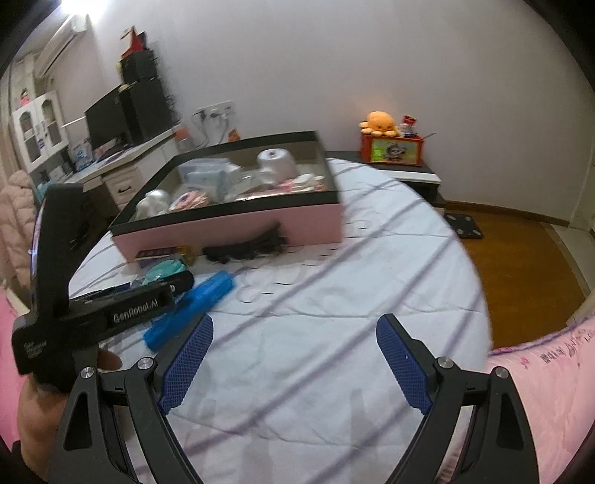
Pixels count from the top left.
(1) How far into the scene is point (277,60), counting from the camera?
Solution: 0.919 m
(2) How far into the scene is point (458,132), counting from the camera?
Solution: 1.022 m
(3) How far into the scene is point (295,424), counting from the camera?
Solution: 0.116 m
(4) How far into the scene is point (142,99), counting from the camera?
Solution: 0.843 m
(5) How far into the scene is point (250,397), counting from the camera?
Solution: 0.133 m
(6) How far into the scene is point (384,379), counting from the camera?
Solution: 0.130 m
